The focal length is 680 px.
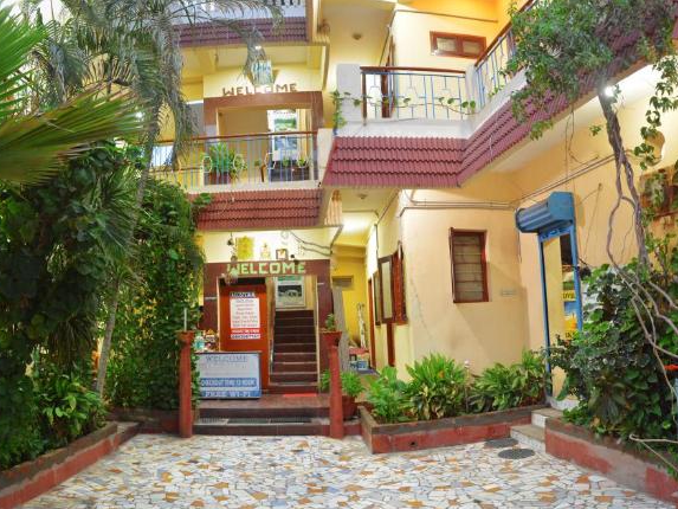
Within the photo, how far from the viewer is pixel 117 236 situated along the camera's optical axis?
20.5 ft

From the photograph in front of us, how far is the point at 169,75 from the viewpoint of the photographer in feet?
31.5

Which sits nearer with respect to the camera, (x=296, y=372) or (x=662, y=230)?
(x=662, y=230)

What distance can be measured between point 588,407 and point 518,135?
3.33 meters

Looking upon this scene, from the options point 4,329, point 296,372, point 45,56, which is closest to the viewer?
point 4,329

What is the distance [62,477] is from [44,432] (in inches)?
23.7

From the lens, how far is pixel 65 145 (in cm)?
459

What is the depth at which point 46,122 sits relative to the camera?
4.29 metres

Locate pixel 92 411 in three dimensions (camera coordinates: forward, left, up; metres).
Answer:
(8.51, 3.02, -1.92)

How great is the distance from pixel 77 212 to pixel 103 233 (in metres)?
0.30

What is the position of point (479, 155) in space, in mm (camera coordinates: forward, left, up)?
(9491, -1987, 1393)

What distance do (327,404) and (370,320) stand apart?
7.02 meters

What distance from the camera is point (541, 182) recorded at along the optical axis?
9887mm

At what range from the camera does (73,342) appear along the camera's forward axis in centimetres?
636

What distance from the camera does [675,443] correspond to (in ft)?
17.6

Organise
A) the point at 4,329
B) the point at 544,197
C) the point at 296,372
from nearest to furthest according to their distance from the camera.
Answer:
1. the point at 4,329
2. the point at 544,197
3. the point at 296,372

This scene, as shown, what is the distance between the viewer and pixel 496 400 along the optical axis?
875cm

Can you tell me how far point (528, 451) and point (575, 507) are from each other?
2.12 m

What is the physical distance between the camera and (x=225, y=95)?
56.0 ft

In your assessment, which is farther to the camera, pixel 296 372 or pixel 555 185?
pixel 296 372

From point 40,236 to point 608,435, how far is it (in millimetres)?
5480

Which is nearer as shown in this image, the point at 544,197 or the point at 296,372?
the point at 544,197

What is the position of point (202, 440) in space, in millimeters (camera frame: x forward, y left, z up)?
(9514, 1870, -2568)
